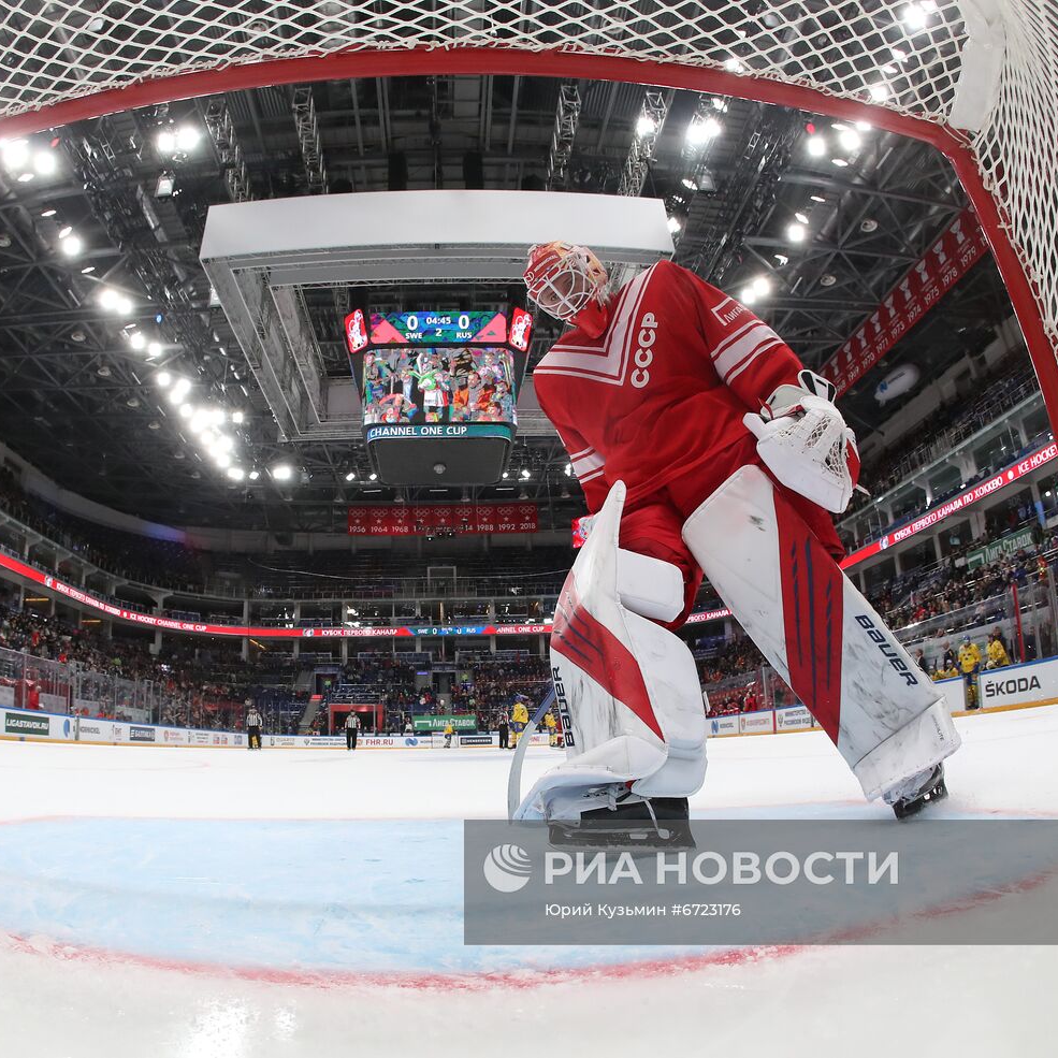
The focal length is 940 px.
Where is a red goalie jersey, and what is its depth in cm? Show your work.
Location: (667, 406)
Endpoints: (655, 264), (679, 622)
Apparent size = sqrt((679 - 655)^2 + (622 - 264)^2) = 359 px
Real size ≈ 89.6 cm
Distance from the camera = focal length * real size / apparent size = 940 * 89.6 / 359 = 234.6 cm
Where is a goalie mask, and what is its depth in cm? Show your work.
Location: (569, 285)
Endpoints: (534, 247), (604, 330)
Apparent size = sqrt((604 - 534)^2 + (330 - 247)^2) = 109 px
Real size ≈ 28.1 cm
Distance from the camera = focal length * real size / apparent size = 940 * 28.1 / 109 = 242.3 cm
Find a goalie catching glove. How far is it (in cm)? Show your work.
Location: (807, 443)
Endpoints: (780, 387), (842, 510)
Apparent size = sqrt((842 - 780)^2 + (510 - 387)^2) = 138 px
Real size ≈ 31.3 cm
Distance from the camera = focal length * real size / apparent size = 940 * 31.3 / 138 = 213.2 cm
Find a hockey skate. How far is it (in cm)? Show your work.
Location: (626, 824)
Endpoints: (549, 830), (686, 820)
Apparent size = sqrt((686 - 549)^2 + (830 - 820)^2) = 137 px
Real size ≈ 27.6 cm
Distance from the camera = focal length * real size / apparent size = 940 * 27.6 / 137 = 189.4 cm
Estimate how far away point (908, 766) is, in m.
2.174
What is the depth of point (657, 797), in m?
1.937
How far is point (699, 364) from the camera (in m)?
2.383
